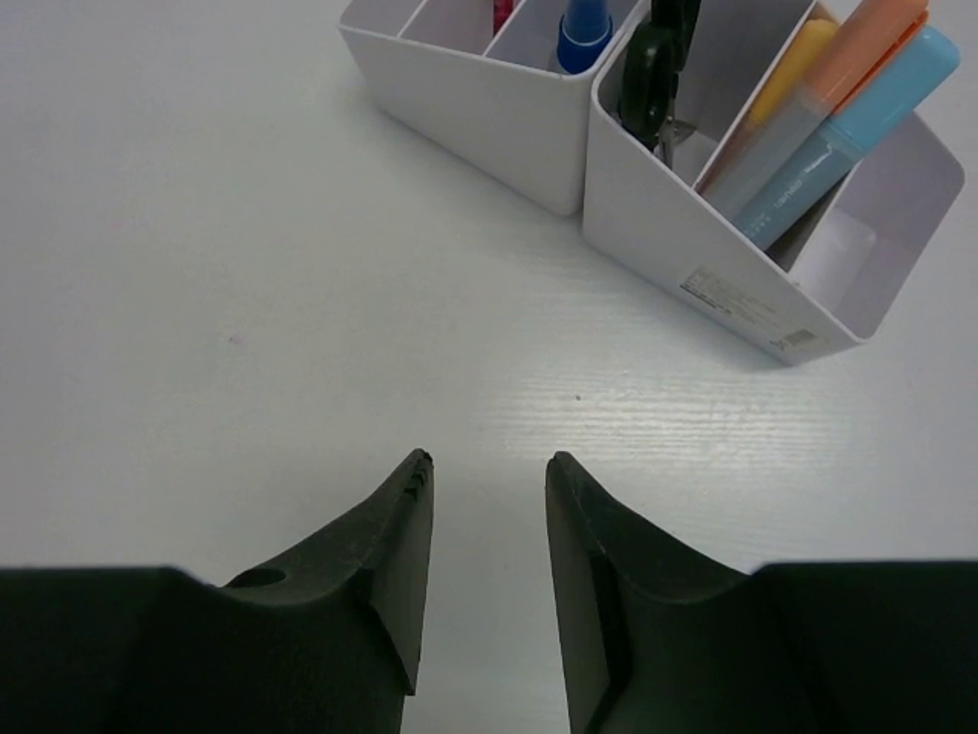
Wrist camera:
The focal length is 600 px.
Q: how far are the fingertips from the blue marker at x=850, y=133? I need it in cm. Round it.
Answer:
20cm.
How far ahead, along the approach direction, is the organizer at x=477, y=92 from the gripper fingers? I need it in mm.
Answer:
183mm.
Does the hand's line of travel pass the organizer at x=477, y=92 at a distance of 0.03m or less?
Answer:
Yep.
